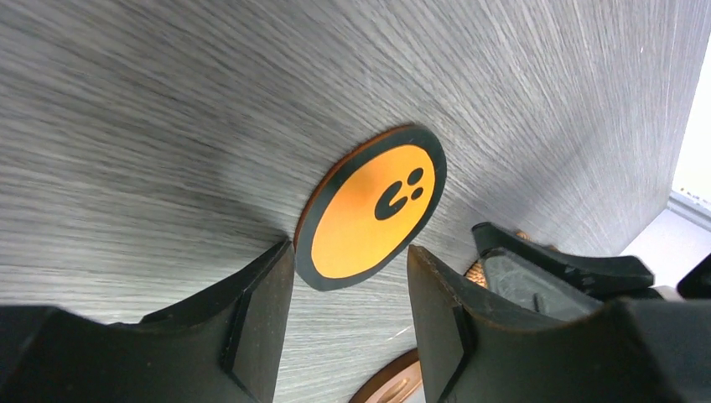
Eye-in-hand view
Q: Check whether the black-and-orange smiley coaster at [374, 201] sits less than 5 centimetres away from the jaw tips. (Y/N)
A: Y.
